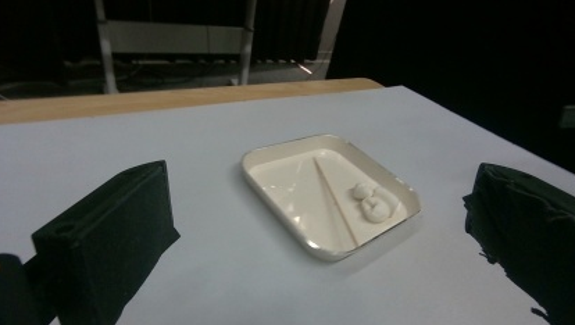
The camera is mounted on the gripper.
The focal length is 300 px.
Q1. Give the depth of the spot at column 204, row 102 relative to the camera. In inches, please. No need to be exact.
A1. ~19 in

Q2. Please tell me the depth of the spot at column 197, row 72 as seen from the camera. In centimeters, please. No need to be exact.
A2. ~208 cm

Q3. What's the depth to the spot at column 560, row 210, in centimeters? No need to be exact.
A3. ~6 cm

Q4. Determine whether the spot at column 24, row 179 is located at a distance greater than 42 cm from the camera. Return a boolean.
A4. false

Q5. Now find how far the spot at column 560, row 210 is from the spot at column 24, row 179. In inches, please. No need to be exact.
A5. ~13 in

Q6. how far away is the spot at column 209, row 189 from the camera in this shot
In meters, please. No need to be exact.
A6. ~0.29 m

